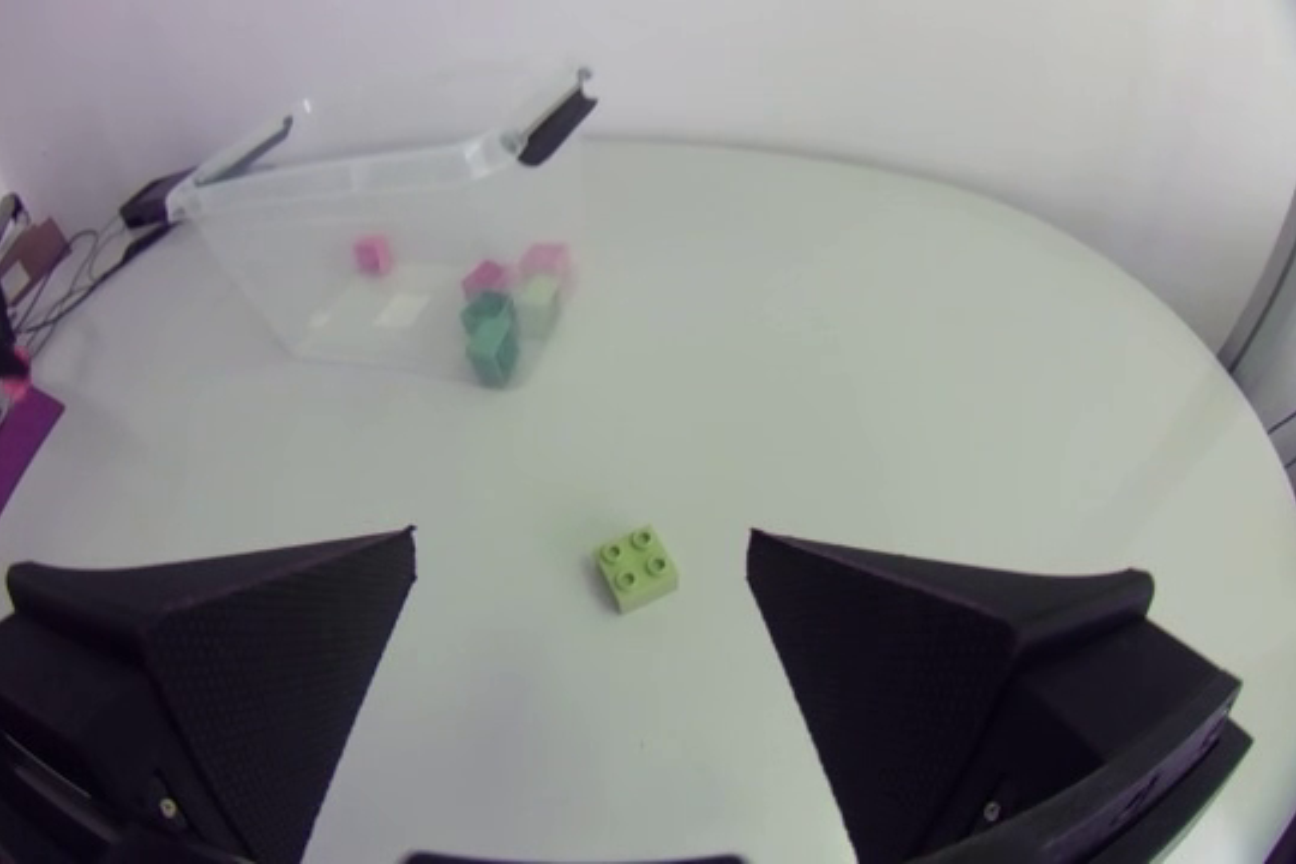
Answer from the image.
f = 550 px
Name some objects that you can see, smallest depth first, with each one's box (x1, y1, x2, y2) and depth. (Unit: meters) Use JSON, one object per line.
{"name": "light green toy brick", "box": [595, 526, 679, 614], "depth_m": 0.253}
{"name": "clear plastic bin", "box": [168, 67, 595, 386], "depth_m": 0.270}
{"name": "pink toy brick", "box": [461, 259, 509, 300], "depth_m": 0.298}
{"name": "pink toy brick", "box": [355, 235, 394, 276], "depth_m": 0.300}
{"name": "teal toy brick", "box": [461, 290, 514, 336], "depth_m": 0.320}
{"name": "teal toy brick", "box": [468, 317, 518, 386], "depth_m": 0.343}
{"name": "light green toy brick", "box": [514, 274, 559, 338], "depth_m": 0.346}
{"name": "pink toy brick", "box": [518, 242, 571, 283], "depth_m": 0.353}

